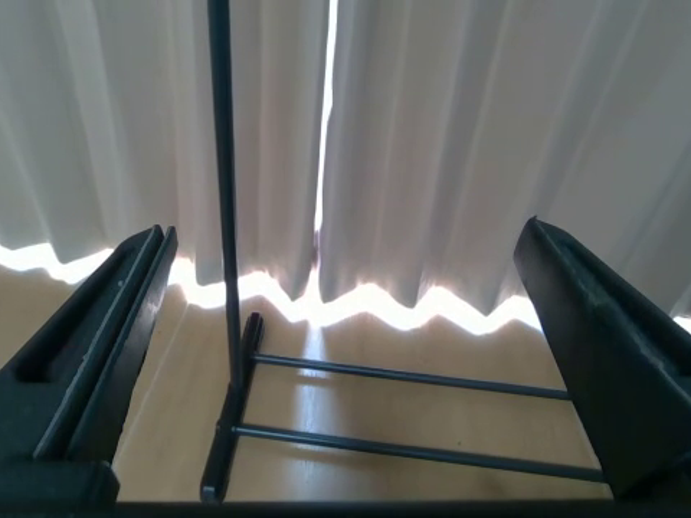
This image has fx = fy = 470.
1. For this image, determine the depth of the spot at pixel (648, 253). [metres] No need to be exact.
0.96 m
2. For this image, determine the depth of the spot at pixel (448, 393). [metres] No need to be exact.
0.92 m
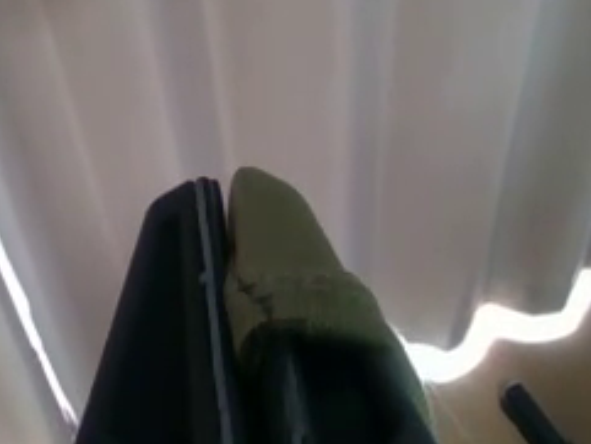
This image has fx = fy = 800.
3. For this image, determine the depth of the spot at pixel (545, 317). [metres] No need to be exact.
1.33 m
4. For this image, determine the depth of the spot at pixel (317, 138). [metres] No need to be exact.
0.87 m
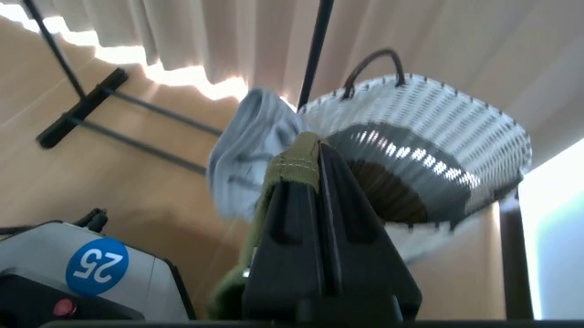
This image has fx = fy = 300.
5. For this image, determine the depth of the spot at pixel (240, 168). [metres] No need to be exact.
0.44 m
6. For this image, determine the depth of the spot at pixel (349, 90). [metres] No need to be exact.
0.54 m
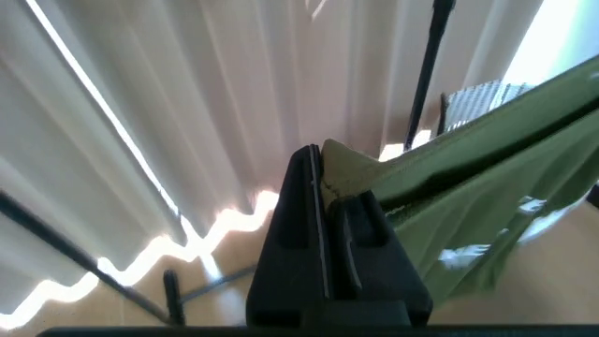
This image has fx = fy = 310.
7. For this image, determine the depth of the spot at pixel (208, 254). [metres] No need to be exact.
1.07 m
8. For this image, determine the depth of the spot at pixel (239, 216). [metres] No need to be exact.
1.12 m
